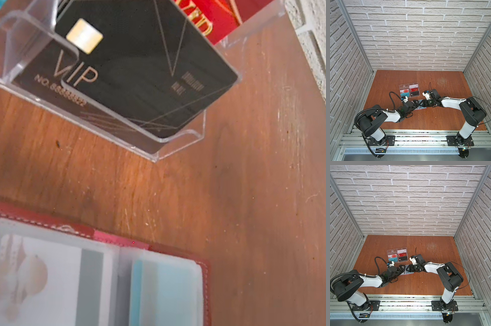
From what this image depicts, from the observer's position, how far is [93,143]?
159mm

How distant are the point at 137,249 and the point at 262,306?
0.617ft

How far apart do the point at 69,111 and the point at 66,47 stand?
0.03 metres

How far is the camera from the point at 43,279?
0.368 ft

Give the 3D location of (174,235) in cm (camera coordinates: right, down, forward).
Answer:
(0.5, 4.1, 20.2)

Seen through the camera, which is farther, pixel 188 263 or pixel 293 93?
pixel 293 93

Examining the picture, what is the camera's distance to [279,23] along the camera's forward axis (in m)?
0.51

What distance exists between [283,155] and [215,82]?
0.28 meters

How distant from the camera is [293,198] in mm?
434

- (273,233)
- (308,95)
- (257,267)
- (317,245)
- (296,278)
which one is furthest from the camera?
(308,95)

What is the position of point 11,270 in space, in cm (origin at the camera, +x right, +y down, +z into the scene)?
(-5.0, 3.3, 10.3)

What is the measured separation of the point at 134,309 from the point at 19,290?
0.06m

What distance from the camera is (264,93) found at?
0.40 metres

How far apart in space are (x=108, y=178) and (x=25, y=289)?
0.07 m

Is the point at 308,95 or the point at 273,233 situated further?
the point at 308,95

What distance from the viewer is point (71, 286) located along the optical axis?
121 mm

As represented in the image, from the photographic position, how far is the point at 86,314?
0.409ft

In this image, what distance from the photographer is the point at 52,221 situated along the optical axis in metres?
0.13

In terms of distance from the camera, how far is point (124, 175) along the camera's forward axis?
17.4 centimetres

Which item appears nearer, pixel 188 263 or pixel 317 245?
pixel 188 263

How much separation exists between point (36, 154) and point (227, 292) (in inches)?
6.93

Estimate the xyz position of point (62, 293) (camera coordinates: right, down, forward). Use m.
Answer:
(-0.038, 0.046, 0.117)

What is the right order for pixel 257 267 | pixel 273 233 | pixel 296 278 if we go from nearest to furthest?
pixel 257 267 → pixel 273 233 → pixel 296 278
